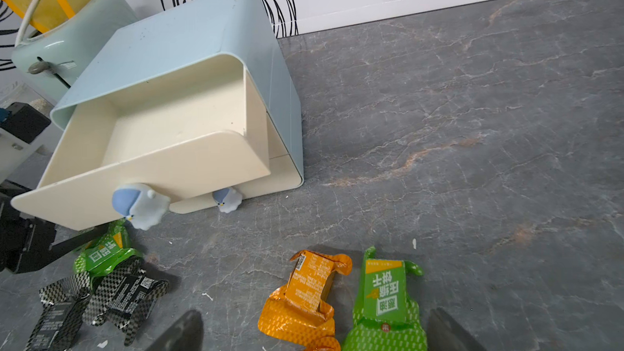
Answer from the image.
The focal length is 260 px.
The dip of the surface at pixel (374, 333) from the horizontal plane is 10 deg.
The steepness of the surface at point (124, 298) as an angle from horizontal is 2 deg.
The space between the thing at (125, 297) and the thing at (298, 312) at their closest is 115 mm.
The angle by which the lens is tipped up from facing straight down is 40 deg.
